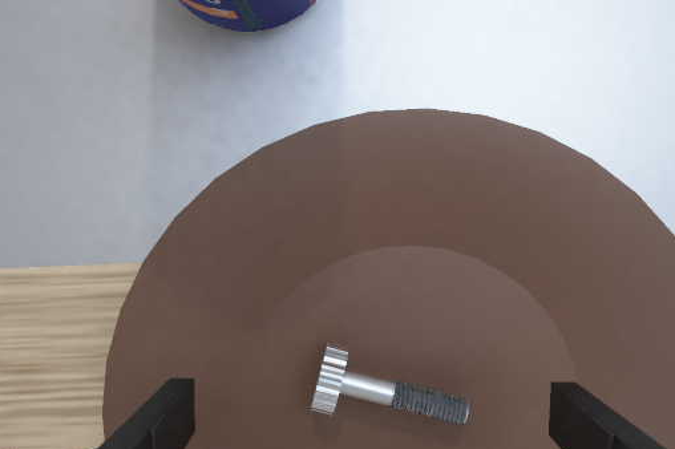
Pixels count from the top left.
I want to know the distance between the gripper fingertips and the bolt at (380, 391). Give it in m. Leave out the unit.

0.03

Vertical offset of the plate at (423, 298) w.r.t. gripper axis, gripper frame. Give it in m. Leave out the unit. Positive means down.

-0.02

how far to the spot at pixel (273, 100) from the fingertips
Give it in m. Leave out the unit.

0.11

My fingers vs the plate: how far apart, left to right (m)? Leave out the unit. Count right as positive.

0.02

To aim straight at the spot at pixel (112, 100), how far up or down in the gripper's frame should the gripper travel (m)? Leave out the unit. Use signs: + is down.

-0.09

